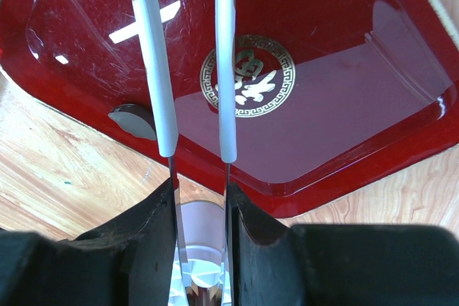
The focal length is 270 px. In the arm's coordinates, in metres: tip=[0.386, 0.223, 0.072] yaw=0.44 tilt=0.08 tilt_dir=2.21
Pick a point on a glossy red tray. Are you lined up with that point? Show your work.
Glossy red tray: pixel (361, 98)
Where the gripper would land: (205, 121)
Error right in the picture ≈ 0.096 m
Error up in the picture ≈ 0.021 m
Picture right, in the arm's axes = (cos(yaw), sin(yaw)) = (cos(0.44), sin(0.44)) = (0.905, 0.426)
Picture up, in the arm's axes = (-sin(yaw), cos(yaw)) = (-0.426, 0.905)
Move = error right × picture right + error up × picture up = 0.096 × (0.905, 0.426) + 0.021 × (-0.426, 0.905) = (0.078, 0.060) m
New position = tip + move = (0.386, 0.223) + (0.078, 0.060) = (0.464, 0.283) m
Distance to move = √(0.078² + 0.060²) = 0.098 m
Lined up (within 0.02 m)? 0.098 ≥ 0.02, so no
